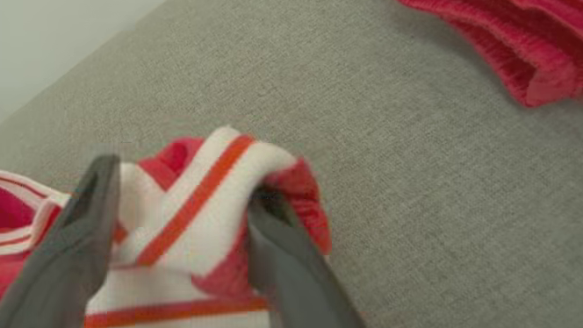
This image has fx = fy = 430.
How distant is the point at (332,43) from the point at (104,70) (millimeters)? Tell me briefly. Somewhere around 185 millimeters.
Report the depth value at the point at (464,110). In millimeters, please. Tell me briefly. Close to 192 millimeters.
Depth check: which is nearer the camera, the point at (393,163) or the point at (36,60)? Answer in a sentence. It looks like the point at (393,163) is nearer.
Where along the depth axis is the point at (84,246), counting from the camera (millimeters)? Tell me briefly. Around 76 millimeters.
